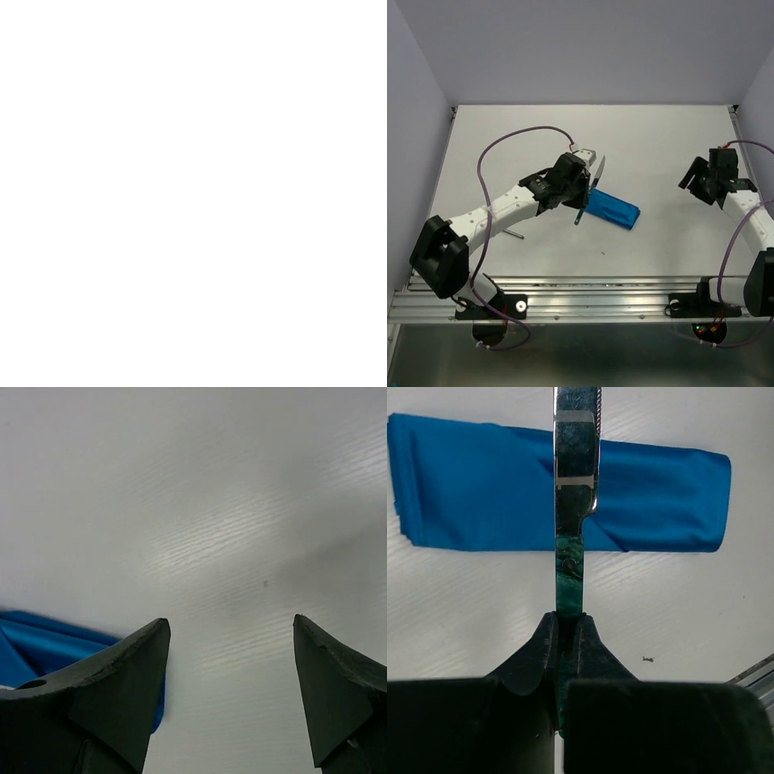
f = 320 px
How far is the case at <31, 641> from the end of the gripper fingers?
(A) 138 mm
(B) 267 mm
B
